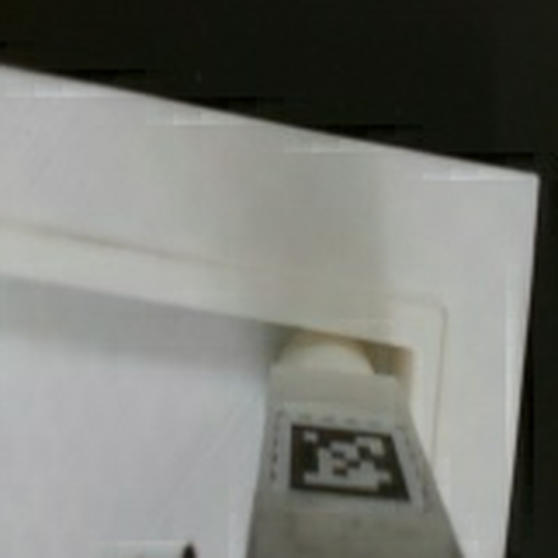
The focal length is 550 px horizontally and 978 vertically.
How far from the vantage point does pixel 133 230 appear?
5.23 inches

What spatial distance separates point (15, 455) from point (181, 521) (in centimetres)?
4.9

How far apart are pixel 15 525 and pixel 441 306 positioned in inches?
5.06

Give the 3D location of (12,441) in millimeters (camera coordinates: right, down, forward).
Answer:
(-78, 27, 165)

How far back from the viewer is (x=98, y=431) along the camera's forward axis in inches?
6.48

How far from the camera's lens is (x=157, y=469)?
0.17 metres

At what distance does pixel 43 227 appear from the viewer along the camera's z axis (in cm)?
13.3

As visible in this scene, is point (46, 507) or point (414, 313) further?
point (46, 507)

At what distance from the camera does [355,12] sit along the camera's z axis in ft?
0.51

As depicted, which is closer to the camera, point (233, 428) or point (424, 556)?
point (424, 556)

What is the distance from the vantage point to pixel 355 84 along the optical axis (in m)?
0.16

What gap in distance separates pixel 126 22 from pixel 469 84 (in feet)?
0.32

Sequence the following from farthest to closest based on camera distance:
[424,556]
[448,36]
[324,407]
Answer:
[448,36], [324,407], [424,556]

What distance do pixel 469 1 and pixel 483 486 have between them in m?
0.08

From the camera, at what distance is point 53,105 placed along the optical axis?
0.429 feet

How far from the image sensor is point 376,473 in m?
0.09

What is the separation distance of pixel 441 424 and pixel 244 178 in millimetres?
60

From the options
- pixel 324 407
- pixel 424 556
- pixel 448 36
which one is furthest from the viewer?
pixel 448 36

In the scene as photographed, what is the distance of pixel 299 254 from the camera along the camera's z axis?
132 mm

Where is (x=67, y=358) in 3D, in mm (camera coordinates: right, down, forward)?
(-61, 13, 163)

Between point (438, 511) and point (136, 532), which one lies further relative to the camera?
point (136, 532)

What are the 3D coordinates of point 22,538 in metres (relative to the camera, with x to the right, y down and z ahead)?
(-0.076, 0.044, 0.168)

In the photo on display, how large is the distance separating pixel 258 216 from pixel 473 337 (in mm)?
56
